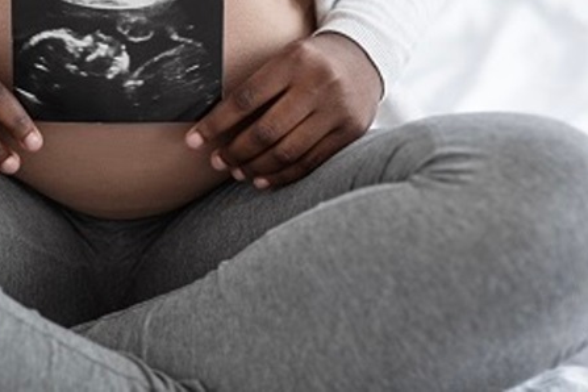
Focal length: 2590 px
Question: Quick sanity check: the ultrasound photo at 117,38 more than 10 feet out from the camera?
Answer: No.

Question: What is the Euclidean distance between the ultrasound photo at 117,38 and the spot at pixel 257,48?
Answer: Roughly 0.3 feet.

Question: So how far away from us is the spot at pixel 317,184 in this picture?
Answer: Somewhere near 4.8 feet.

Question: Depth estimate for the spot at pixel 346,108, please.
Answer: It's about 4.8 feet away.

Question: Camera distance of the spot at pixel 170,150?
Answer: Its depth is about 4.9 feet.

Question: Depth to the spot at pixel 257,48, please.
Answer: I'd estimate 4.9 feet.

